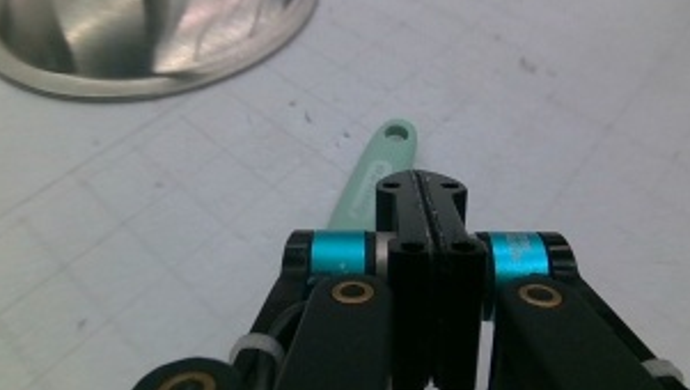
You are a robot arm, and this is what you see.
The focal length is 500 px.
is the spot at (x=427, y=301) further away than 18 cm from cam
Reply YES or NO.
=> NO.
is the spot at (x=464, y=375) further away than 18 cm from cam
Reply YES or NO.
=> NO.
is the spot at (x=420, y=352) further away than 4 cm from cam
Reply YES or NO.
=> YES.
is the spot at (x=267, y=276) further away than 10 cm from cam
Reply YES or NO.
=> YES.
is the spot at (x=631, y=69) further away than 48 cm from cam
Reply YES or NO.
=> NO.
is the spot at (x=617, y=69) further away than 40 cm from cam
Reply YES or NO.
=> NO.
